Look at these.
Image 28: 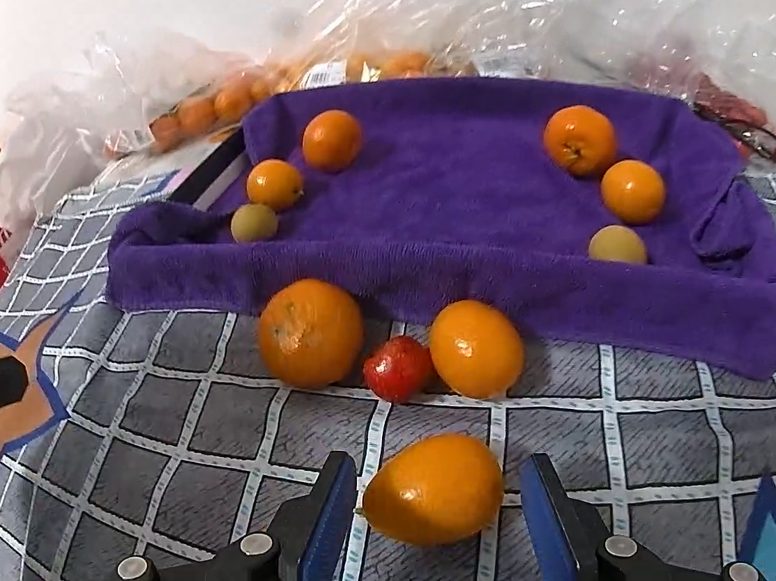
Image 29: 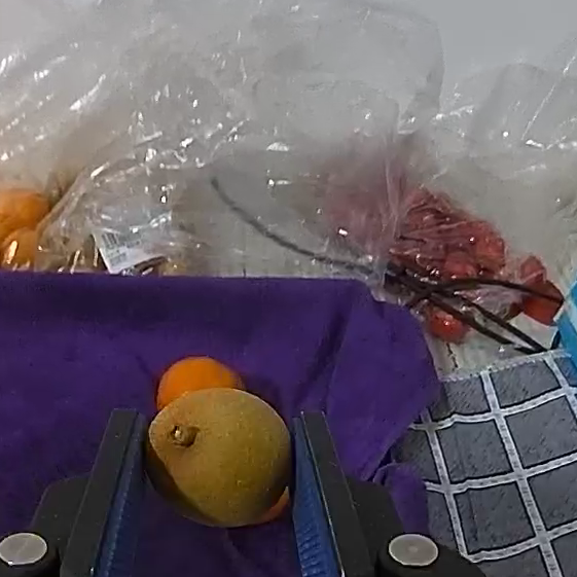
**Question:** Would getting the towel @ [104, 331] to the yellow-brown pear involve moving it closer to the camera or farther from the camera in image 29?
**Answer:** Closer

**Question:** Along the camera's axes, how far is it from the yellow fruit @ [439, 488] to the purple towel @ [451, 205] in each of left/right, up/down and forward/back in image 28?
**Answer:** Right: 7 mm, then up: 115 mm, then forward: 109 mm

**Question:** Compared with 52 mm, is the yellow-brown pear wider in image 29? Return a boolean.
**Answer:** False

